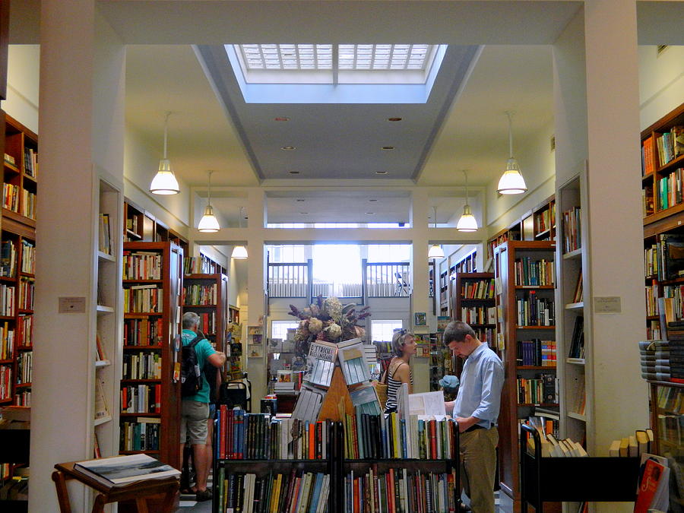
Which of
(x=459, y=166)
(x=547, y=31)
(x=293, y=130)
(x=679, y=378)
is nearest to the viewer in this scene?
(x=679, y=378)

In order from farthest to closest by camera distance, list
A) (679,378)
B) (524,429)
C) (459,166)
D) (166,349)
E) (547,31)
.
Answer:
(459,166)
(166,349)
(547,31)
(524,429)
(679,378)

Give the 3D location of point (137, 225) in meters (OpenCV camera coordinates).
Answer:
(-2.51, -0.38, 8.94)

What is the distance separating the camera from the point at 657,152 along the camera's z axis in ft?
19.4

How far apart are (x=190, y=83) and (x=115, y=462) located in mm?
4635

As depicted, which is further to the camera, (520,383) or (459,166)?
(459,166)

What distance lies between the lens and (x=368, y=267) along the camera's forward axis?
65.2ft

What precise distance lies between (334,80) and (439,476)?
196 inches

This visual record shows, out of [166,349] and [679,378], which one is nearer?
[679,378]

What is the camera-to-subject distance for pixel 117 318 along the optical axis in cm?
455

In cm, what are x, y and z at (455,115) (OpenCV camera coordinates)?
(130, -160, 831)

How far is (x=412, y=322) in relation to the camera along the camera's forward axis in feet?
37.4

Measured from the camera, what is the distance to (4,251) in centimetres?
573

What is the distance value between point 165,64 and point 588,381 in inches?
184

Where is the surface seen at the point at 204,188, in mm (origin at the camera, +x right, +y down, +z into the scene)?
(-2255, -1124, 11984)

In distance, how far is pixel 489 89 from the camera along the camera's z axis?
741 cm

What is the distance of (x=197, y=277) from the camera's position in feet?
33.3

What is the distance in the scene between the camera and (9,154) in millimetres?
5781

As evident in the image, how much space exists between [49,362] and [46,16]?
1.97 meters

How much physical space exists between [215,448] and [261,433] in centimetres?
28

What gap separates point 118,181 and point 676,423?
11.2 ft

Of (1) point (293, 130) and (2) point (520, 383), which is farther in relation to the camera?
(1) point (293, 130)

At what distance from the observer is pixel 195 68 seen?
6766mm
